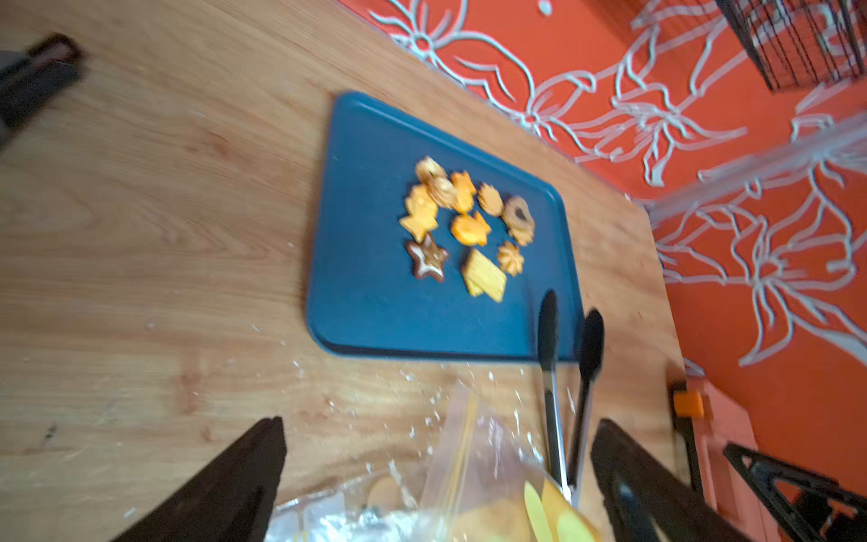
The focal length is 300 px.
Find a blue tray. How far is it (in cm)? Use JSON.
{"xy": [377, 313], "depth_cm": 28.3}
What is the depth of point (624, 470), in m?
0.078
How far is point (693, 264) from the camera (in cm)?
71.3
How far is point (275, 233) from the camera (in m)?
0.260
